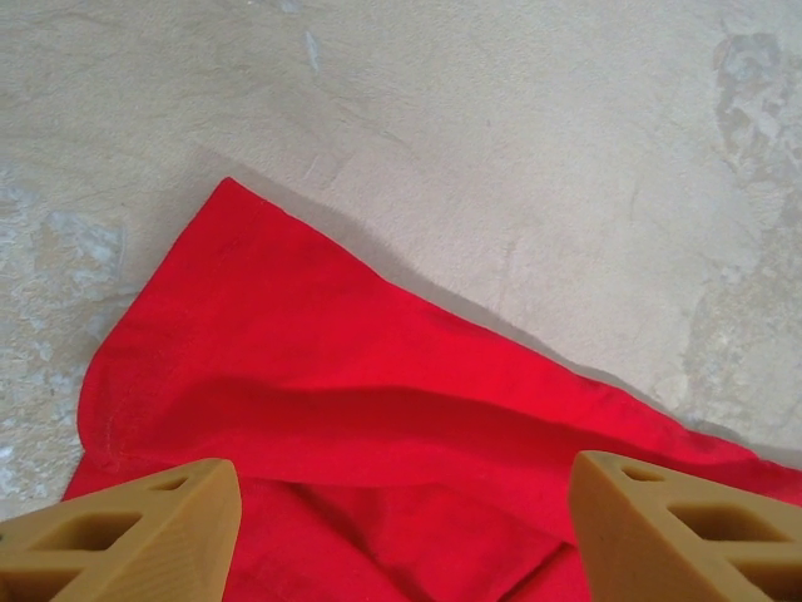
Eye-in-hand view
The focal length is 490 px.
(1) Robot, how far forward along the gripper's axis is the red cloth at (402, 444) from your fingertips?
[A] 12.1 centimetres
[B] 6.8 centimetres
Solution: B
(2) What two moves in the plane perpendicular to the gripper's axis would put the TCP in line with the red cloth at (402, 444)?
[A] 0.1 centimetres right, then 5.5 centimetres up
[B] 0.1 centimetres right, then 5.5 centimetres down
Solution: B
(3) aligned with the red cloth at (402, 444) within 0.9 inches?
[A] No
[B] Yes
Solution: A
